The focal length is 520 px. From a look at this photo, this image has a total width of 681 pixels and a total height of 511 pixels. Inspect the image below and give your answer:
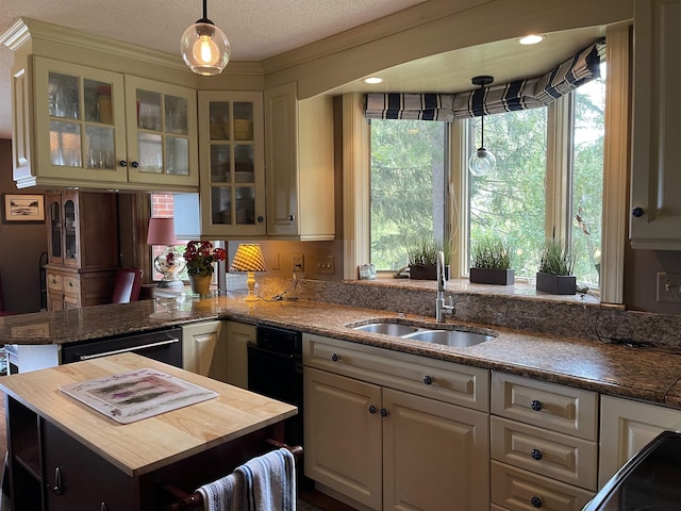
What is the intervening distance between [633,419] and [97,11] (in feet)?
9.07

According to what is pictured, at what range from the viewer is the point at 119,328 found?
2535mm

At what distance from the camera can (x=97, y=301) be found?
539 cm

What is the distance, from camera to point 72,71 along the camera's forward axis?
2.71m

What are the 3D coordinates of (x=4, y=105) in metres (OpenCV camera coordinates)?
(-2.82, -1.26, 4.32)

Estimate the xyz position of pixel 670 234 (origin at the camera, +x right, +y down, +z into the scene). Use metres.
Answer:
(1.07, -0.07, 1.66)

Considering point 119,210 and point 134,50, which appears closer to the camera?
point 134,50

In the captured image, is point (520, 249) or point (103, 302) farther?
point (103, 302)

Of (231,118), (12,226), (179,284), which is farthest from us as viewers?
(12,226)

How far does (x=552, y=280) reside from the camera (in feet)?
7.92

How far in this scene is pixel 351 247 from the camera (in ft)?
10.4

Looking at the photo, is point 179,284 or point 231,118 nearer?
point 231,118

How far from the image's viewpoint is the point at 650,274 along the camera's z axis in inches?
79.3

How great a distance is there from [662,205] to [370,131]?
1.87 m

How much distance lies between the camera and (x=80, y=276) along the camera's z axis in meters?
5.27

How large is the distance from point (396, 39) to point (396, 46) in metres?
0.03

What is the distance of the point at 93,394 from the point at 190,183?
1927 mm

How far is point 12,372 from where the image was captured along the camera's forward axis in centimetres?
285

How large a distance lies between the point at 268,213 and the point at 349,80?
3.19 ft

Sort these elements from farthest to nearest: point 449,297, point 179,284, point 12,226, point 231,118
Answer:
1. point 12,226
2. point 179,284
3. point 231,118
4. point 449,297

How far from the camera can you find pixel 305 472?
102 inches

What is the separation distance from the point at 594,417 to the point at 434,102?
2.02 meters

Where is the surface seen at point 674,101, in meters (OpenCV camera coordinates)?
(1.07, -0.49, 1.65)
